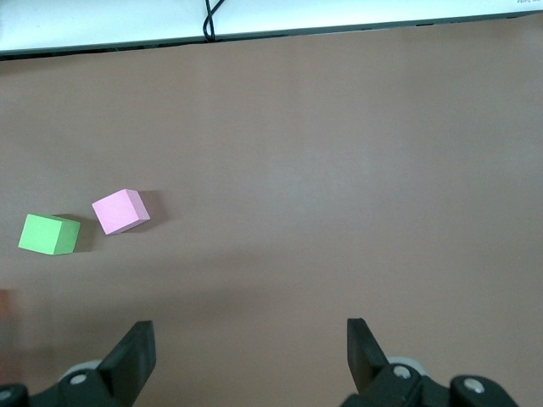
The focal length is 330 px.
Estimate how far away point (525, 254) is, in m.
0.634
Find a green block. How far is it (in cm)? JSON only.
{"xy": [49, 235], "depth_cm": 55.5}
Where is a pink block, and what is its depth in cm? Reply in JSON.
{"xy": [121, 211], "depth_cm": 55.9}
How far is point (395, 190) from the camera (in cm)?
63.2
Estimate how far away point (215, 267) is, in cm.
61.9
